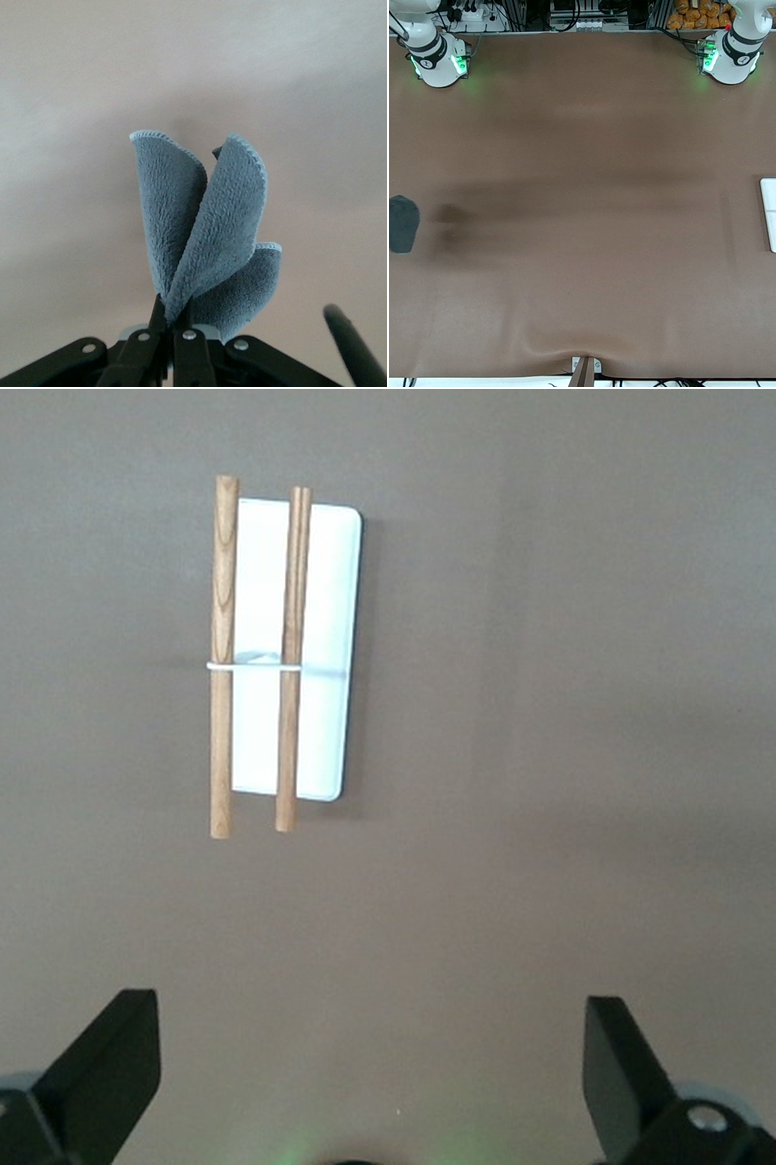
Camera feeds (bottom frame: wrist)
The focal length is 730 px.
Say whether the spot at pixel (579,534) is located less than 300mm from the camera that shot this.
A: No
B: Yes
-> A
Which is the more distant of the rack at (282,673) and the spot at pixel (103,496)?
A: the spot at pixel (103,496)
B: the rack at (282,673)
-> A
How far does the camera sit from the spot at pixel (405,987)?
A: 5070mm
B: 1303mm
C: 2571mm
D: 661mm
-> D
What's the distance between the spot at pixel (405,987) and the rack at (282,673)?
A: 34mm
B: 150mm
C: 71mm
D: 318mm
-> D
